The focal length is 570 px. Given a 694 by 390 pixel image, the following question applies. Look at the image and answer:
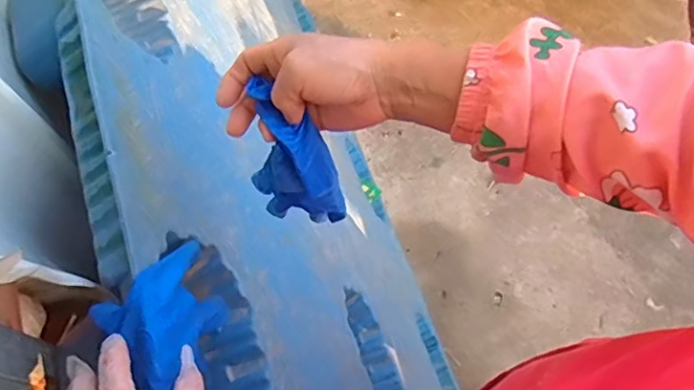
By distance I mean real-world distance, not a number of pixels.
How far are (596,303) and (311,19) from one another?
1.035 m

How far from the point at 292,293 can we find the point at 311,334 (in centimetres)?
5.3

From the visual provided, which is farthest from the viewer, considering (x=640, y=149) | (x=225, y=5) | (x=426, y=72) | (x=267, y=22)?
(x=267, y=22)

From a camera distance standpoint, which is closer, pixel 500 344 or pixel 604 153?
pixel 604 153

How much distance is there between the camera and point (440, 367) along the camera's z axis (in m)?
1.232

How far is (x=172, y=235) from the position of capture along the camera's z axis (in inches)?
19.86

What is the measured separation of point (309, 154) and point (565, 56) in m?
0.190

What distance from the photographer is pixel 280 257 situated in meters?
0.698

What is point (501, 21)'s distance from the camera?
5.342ft

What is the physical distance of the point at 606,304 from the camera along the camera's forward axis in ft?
4.466

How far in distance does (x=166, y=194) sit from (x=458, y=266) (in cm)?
97.3

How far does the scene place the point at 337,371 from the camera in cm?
70.6

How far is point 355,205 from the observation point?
117.4cm

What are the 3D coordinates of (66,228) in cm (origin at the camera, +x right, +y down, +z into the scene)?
(-30.2, 3.6, 61.2)

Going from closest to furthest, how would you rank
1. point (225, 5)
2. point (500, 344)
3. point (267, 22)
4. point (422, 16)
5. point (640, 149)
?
point (640, 149)
point (225, 5)
point (267, 22)
point (500, 344)
point (422, 16)

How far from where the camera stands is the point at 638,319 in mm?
1342

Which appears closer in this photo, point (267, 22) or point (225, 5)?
point (225, 5)

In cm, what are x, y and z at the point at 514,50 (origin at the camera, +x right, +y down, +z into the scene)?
(9.9, -8.6, 33.7)

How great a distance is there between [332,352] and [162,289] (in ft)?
1.085

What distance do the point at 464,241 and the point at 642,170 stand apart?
1.089 meters

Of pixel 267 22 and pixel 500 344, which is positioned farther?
pixel 500 344

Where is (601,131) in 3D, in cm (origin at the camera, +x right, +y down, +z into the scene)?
(14.5, -3.6, 32.4)

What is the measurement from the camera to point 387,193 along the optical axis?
4.724 ft
